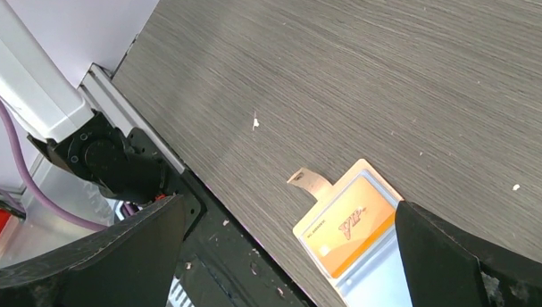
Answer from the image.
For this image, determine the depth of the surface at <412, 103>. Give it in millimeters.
356mm
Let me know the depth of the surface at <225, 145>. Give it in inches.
18.9in
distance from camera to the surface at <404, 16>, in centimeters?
38.2cm
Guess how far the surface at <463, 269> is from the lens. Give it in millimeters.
86mm
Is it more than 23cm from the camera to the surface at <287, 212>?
yes
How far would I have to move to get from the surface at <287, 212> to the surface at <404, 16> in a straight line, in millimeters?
233mm
